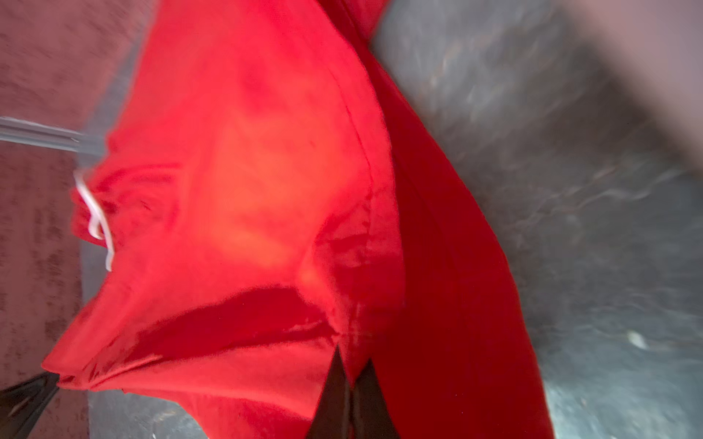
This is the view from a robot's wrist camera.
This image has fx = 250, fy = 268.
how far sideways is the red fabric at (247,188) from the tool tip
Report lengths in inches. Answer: Best guess: 3.0 in to the left.
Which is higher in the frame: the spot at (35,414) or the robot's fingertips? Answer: In the frame, the robot's fingertips appear higher than the spot at (35,414).
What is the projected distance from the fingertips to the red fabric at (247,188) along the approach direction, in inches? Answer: That'd be 4.9 in.
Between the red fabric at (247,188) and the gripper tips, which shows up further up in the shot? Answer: In the shot, the red fabric at (247,188) appears further up.
